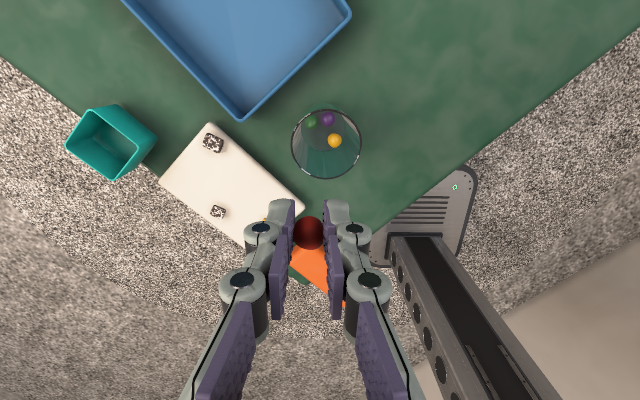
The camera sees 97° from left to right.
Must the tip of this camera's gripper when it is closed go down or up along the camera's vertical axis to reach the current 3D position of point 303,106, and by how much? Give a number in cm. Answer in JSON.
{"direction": "up", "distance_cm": 12.9}

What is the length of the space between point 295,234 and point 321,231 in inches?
0.52

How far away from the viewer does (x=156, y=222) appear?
1.363 meters

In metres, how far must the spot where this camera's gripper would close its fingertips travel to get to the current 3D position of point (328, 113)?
0.219

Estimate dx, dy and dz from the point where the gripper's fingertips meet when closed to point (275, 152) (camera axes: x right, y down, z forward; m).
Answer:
(-0.051, -0.078, 0.223)

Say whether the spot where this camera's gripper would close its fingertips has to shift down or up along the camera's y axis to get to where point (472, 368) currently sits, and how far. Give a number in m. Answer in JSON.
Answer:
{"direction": "down", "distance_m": 0.357}

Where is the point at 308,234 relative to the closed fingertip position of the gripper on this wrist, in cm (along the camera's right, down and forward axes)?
(0.0, 0.0, 0.3)

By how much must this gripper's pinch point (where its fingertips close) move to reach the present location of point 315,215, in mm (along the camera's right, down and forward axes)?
(-1, 5, 264)

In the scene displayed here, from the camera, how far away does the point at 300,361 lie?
1.822 metres

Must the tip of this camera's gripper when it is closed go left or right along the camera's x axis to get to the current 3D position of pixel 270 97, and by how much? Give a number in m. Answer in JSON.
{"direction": "left", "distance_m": 0.051}

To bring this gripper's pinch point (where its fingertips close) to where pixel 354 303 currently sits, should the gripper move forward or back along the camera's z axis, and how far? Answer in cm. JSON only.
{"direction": "back", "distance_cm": 4.8}

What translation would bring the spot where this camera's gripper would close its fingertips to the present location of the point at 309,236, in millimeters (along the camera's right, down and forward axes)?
(0, 1, 3)

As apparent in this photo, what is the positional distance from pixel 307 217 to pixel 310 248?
0.016 metres

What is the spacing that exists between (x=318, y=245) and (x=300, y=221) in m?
0.015

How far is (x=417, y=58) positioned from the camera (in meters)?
0.320

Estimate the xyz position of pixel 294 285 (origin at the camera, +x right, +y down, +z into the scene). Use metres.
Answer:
(-0.140, 0.468, 1.551)

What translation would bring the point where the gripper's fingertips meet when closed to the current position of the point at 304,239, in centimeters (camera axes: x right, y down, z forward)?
(-0.2, 0.2, 0.3)

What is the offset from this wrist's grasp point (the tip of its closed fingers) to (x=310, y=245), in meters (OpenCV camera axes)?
(0.001, 0.006, 0.005)

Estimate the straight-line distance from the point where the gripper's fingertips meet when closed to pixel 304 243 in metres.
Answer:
0.007

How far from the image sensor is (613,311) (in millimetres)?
1342
